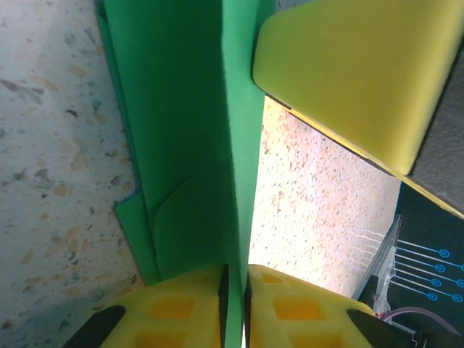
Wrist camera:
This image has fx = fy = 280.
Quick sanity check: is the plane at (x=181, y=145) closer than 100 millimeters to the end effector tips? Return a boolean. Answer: true
